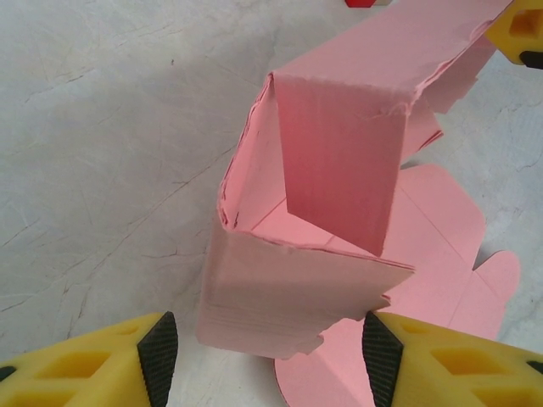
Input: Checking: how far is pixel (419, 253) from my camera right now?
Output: about 0.238m
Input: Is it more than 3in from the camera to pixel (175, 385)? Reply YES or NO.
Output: YES
